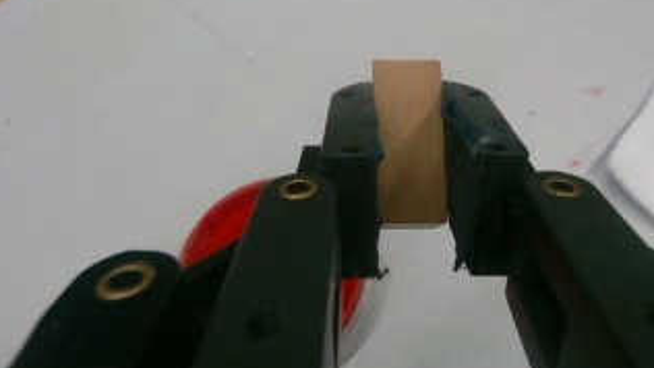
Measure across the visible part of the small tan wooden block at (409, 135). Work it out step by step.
Real size: about 3.8 cm
Edge pixels: (406, 61), (413, 224)
Apparent size = sqrt((413 - 406)^2 + (224 - 61)^2) = 163 px
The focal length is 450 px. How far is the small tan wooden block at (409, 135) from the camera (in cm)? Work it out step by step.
Depth = focal length * real size / apparent size = 450 * 3.8 / 163 = 10.5 cm
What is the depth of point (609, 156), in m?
0.211
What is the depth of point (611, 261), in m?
0.061
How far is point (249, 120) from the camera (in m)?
0.228
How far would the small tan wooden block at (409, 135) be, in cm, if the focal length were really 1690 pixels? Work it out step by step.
Depth = focal length * real size / apparent size = 1690 * 3.8 / 163 = 39.4 cm
